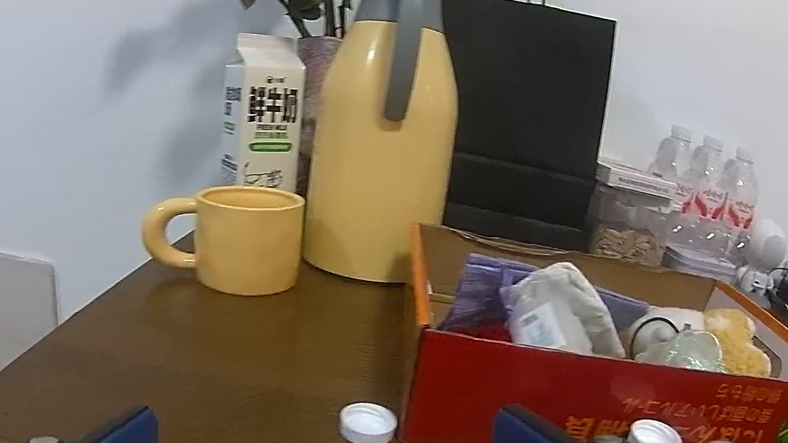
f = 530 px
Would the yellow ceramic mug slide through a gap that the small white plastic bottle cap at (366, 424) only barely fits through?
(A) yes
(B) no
(B)
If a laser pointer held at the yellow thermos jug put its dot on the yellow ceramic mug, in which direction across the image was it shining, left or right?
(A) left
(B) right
(A)
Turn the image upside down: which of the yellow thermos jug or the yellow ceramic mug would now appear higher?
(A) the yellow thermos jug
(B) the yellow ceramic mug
(B)
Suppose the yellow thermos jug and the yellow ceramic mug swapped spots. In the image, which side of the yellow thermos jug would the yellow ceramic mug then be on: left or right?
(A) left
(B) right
(B)
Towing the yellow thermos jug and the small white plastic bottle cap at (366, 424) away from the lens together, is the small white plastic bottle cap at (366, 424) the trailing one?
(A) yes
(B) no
(A)
